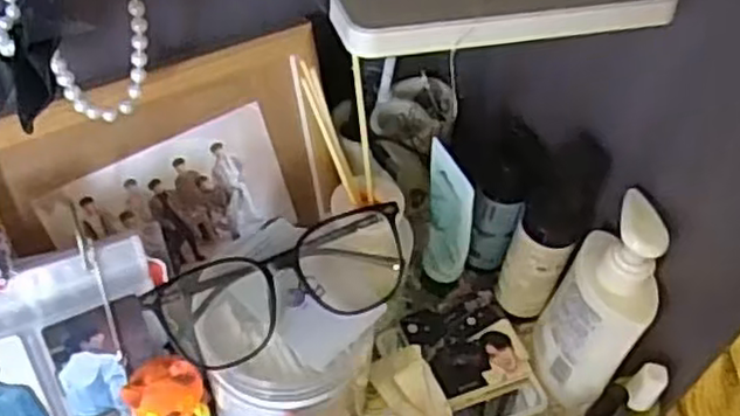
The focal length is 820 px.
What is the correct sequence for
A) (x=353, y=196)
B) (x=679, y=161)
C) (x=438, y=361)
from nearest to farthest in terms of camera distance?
(x=679, y=161)
(x=353, y=196)
(x=438, y=361)

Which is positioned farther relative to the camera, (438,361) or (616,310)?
(438,361)

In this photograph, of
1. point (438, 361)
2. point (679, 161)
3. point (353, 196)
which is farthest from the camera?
point (438, 361)

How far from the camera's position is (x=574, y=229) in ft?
1.604

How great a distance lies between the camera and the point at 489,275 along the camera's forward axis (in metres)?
0.586

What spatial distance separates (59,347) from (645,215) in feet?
1.067

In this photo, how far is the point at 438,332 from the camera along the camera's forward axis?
0.548 meters

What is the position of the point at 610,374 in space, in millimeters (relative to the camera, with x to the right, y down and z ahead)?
(143, 99, 492)

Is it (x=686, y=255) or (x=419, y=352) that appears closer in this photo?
(x=686, y=255)

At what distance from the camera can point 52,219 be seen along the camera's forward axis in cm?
48.7

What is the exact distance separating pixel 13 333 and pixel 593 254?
0.320 m

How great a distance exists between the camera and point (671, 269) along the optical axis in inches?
17.94

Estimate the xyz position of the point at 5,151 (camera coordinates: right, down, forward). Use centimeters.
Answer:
(-20.7, -3.2, 45.6)

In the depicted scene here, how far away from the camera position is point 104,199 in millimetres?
499

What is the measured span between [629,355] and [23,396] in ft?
1.132

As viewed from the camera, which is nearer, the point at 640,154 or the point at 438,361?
the point at 640,154

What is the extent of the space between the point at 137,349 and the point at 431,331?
0.192 meters

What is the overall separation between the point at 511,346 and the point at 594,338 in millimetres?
79

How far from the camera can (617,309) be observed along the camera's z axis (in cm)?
45.5

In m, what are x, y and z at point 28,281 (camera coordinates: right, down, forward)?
(-0.181, 0.039, 0.428)

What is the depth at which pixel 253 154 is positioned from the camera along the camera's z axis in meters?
0.531

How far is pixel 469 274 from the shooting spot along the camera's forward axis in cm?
59.5

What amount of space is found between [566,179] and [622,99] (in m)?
0.062
